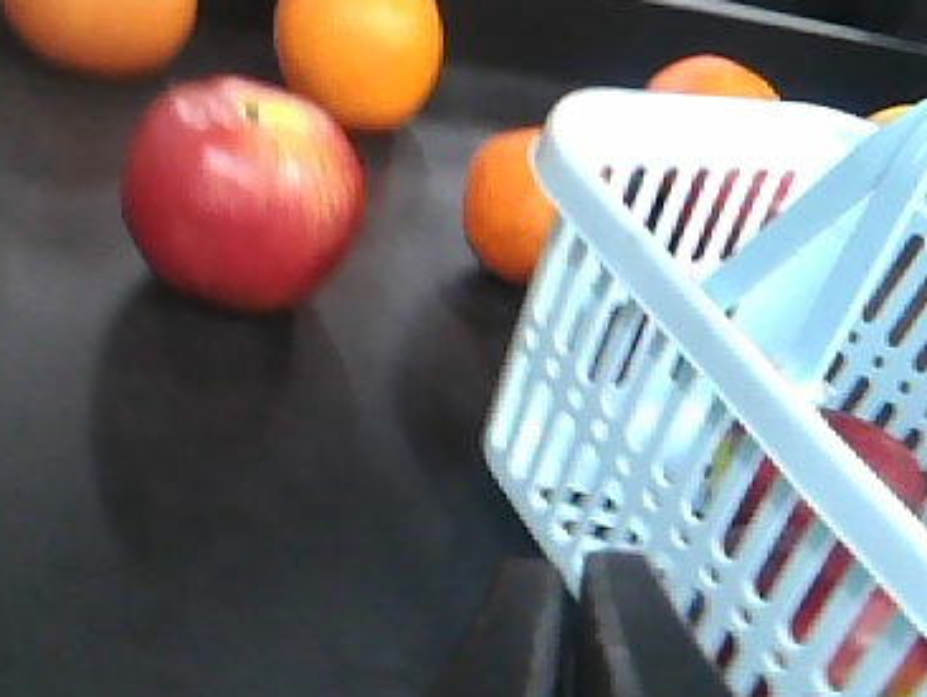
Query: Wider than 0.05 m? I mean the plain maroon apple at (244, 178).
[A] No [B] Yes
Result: [B]
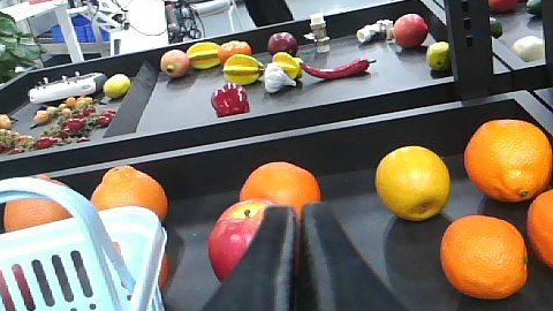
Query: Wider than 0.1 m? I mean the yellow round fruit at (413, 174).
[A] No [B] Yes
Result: [A]
